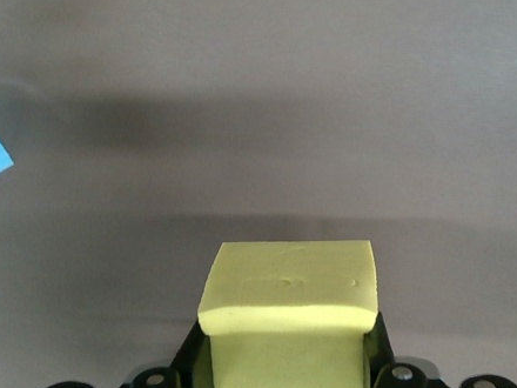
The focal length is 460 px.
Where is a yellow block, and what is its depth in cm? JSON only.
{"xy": [287, 312], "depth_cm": 13.7}
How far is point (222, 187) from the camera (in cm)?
26.1
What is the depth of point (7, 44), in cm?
25.9
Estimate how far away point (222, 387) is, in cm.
13.9
